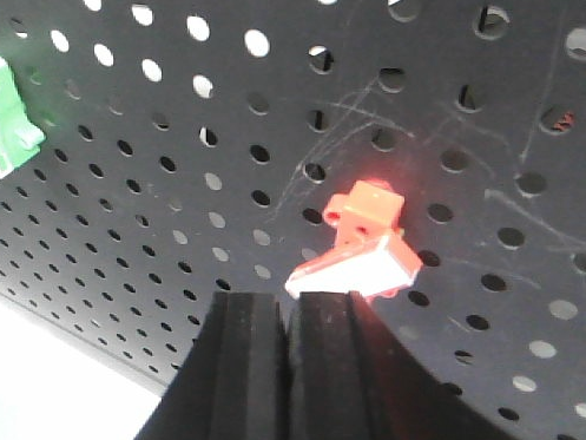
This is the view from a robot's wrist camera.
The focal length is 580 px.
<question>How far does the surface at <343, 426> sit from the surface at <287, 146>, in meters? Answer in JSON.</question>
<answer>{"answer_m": 0.099}</answer>
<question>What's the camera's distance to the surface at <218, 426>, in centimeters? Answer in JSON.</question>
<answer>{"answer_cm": 7.5}</answer>
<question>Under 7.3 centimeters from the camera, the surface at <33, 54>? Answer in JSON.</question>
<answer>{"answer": false}</answer>
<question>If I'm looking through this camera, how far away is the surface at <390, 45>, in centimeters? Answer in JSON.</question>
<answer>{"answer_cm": 12.9}</answer>
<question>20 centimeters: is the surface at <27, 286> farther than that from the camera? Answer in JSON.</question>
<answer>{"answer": true}</answer>
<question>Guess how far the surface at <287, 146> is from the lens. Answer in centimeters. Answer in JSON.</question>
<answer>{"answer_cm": 16.1}</answer>
